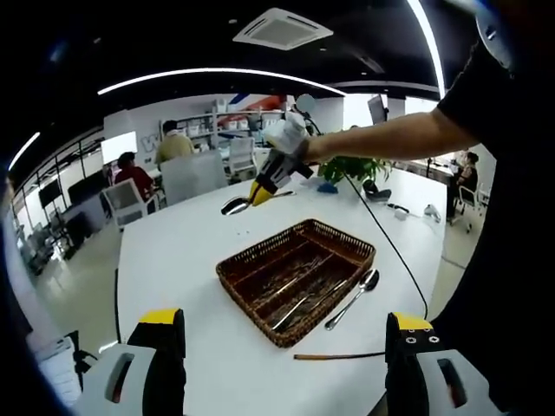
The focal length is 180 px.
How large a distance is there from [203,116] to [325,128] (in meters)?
4.012

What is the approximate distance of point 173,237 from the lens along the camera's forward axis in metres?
0.605

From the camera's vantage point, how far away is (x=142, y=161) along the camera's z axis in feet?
11.144

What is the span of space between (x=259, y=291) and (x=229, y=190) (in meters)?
0.809

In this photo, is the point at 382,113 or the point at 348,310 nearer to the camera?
the point at 348,310

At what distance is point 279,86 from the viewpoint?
4566mm

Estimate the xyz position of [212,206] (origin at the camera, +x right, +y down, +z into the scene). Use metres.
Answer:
(-0.377, -0.087, 0.854)

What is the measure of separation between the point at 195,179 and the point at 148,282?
0.934 m

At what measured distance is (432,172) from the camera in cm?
229.6

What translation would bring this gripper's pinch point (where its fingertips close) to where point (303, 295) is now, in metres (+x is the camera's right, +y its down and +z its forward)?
(0.039, 0.109, 0.260)

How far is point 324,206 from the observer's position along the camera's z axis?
2.656 ft

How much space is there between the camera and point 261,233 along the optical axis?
0.625 meters

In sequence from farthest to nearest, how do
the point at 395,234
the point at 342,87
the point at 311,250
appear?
the point at 342,87 → the point at 395,234 → the point at 311,250

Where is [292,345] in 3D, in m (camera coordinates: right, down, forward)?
(0.009, 0.224, 0.285)

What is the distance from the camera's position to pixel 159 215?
2.587ft

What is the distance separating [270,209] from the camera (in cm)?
80.0

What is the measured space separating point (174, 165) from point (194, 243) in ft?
2.665

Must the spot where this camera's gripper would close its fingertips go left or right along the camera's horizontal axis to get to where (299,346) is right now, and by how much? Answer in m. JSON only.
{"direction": "right", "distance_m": 0.025}

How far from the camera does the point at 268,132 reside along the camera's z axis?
0.305 m

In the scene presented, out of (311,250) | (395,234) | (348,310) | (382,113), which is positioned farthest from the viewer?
(382,113)

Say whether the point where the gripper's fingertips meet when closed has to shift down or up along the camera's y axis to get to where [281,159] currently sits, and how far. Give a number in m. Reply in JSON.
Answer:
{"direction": "up", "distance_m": 0.182}

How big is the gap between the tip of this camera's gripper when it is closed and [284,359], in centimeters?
23.3

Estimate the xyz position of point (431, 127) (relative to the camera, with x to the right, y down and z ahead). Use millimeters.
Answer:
(258, -173, 216)

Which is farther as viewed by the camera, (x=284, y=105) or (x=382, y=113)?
(x=284, y=105)

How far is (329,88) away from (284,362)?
20.863ft

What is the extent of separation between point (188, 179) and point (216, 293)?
39.93 inches

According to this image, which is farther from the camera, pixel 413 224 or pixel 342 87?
pixel 342 87
